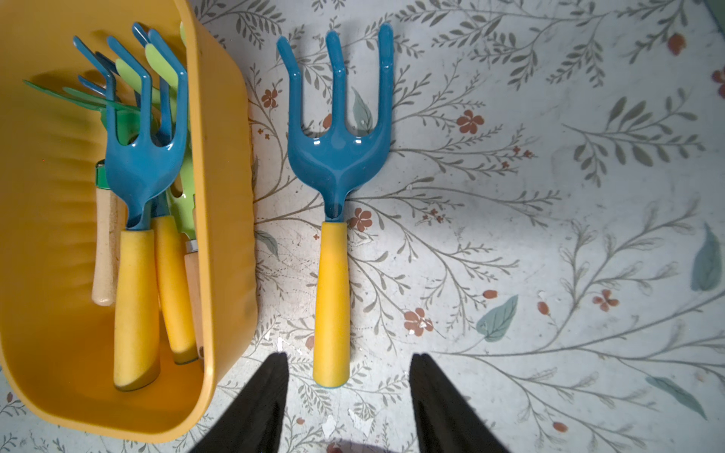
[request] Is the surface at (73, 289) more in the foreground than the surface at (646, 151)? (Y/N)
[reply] N.
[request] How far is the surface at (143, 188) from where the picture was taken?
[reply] Around 17.7 centimeters.
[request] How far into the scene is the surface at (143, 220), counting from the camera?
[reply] I'd say 17.7 centimeters.
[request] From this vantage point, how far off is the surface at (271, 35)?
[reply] 18.8 centimeters, roughly.
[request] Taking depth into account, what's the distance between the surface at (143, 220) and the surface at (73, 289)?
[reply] Looks like 9.4 centimeters.
